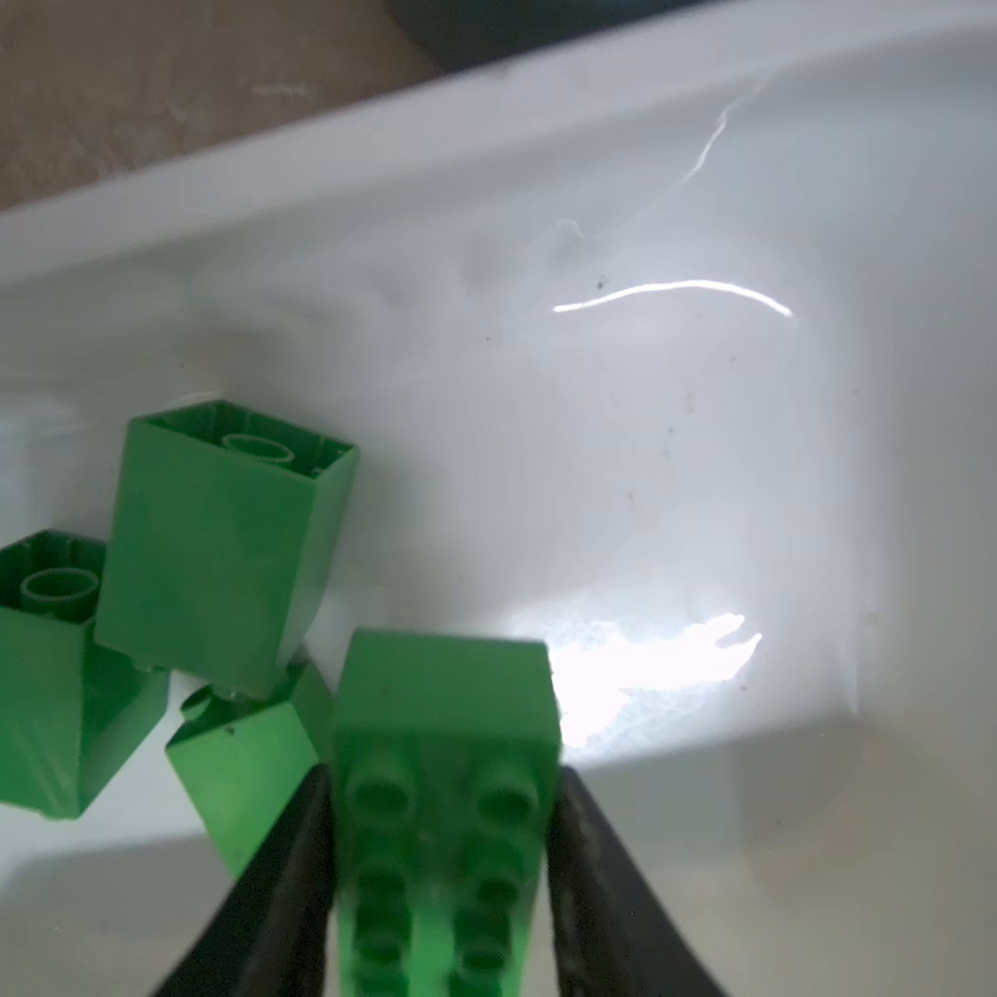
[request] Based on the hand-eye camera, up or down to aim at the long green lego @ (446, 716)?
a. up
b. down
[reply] a
